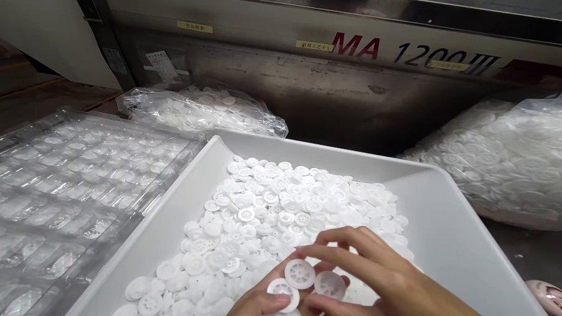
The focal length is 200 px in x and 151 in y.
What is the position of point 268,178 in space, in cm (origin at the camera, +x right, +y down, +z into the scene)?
(-2.8, 5.7, 41.7)

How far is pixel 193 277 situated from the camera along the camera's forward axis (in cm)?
26.4

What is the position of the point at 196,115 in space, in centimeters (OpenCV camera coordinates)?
(-18.3, -12.2, 40.8)

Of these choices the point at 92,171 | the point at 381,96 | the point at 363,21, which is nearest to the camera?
the point at 92,171

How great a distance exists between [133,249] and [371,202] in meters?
0.398

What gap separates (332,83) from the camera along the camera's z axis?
1.523ft

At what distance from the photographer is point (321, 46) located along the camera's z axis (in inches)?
15.52

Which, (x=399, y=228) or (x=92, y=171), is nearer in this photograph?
(x=92, y=171)

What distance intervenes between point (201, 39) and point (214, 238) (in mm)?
506

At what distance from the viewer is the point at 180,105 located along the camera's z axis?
1.327 feet

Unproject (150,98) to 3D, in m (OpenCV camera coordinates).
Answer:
(-0.268, -0.162, 0.377)

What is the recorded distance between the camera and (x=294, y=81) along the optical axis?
0.470 metres

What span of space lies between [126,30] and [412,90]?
25.85 inches

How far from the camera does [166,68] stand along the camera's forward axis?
0.444 metres

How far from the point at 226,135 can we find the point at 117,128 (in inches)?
8.61

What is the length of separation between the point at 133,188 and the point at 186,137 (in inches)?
6.43

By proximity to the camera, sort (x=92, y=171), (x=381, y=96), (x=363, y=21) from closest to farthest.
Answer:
1. (x=92, y=171)
2. (x=363, y=21)
3. (x=381, y=96)

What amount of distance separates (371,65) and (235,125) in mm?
333

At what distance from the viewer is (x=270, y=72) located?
0.450 metres

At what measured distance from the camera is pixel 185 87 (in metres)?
0.472

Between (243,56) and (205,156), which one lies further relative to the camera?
(243,56)

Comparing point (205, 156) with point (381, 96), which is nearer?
point (205, 156)

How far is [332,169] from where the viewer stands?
1.499 feet
